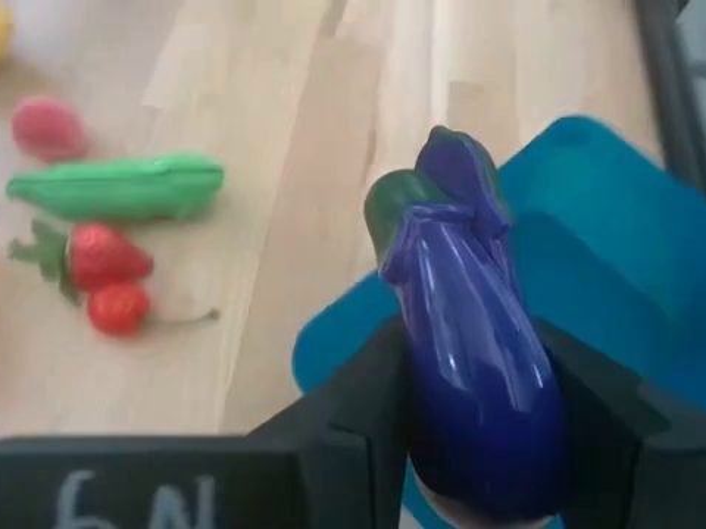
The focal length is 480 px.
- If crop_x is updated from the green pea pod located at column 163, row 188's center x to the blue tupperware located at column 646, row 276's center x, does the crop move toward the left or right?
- Right
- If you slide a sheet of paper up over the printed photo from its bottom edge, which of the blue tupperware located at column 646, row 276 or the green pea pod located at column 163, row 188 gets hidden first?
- The blue tupperware
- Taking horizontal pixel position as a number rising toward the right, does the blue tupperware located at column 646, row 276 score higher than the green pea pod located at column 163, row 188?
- Yes
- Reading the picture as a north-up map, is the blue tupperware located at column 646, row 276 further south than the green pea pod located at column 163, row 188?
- Yes
